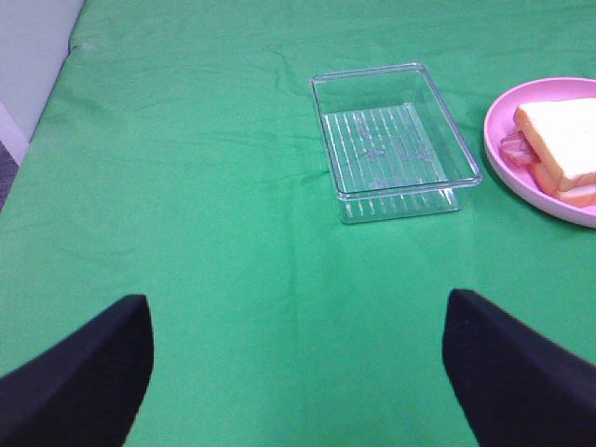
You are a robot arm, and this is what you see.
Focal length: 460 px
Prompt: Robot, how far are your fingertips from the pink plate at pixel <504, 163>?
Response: I estimate 43.1 cm.

